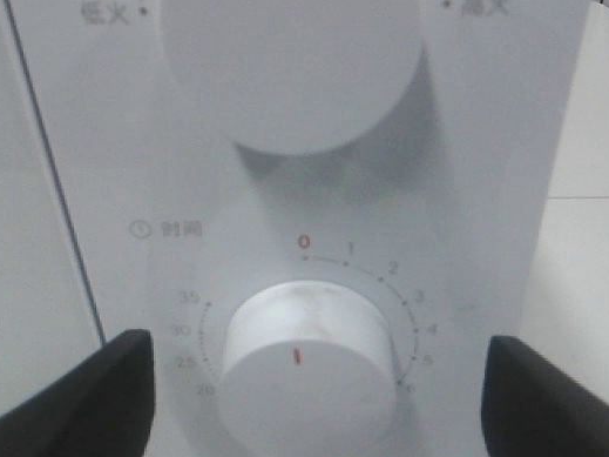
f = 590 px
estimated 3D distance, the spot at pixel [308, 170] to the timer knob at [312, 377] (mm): 40
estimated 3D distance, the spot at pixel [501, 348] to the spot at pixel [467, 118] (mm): 43
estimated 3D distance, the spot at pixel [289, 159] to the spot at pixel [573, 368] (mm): 212
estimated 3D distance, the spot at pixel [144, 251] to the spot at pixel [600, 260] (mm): 286
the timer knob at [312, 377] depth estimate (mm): 115
